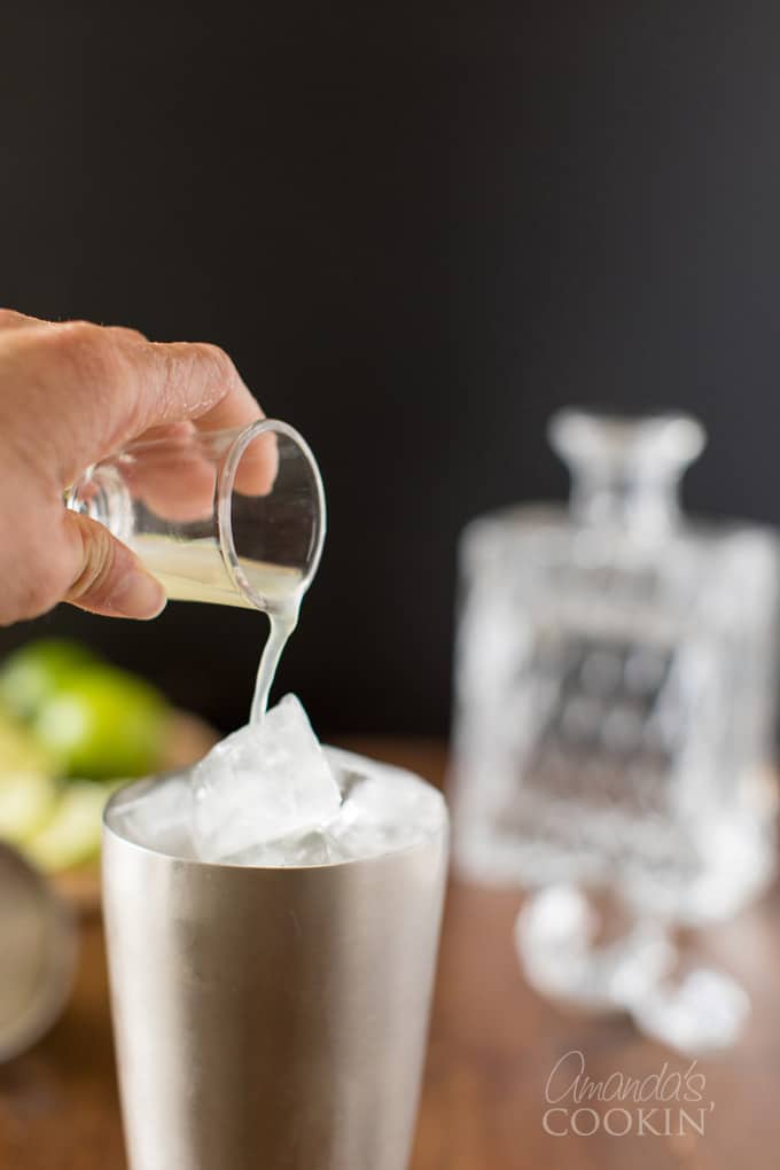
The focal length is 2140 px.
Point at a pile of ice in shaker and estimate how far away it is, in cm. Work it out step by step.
Location: (283, 801)
Opposite edges: (117, 808), (442, 801)
Size in the image = sqrt((442 - 117)^2 + (808 - 801)^2) = 325 px
Physical size ≈ 7.6 cm
Distance from the camera = focal length * physical size / size in the image = 2140 * 7.6 / 325 = 50.0 cm
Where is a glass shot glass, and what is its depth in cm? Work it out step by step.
Location: (216, 511)
Opposite edges: (77, 482), (322, 536)
Size in the image = sqrt((322 - 77)^2 + (536 - 482)^2) = 251 px
Physical size ≈ 6.1 cm
Distance from the camera = focal length * physical size / size in the image = 2140 * 6.1 / 251 = 52.0 cm
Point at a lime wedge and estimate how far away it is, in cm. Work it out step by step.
Location: (70, 828)
Opposite edges: (43, 868), (101, 784)
Size in the image = sqrt((101 - 43)^2 + (868 - 784)^2) = 102 px
Physical size ≈ 4.2 cm
Distance from the camera = focal length * physical size / size in the image = 2140 * 4.2 / 102 = 88.1 cm
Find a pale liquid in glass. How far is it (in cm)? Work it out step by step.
Location: (218, 586)
Opposite edges: (142, 535), (286, 640)
Size in the image = sqrt((286 - 142)^2 + (640 - 535)^2) = 178 px
Physical size ≈ 4.2 cm
Distance from the camera = focal length * physical size / size in the image = 2140 * 4.2 / 178 = 50.5 cm
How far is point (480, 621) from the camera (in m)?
0.954
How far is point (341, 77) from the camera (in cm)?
112.9
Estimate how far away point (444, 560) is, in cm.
120.8
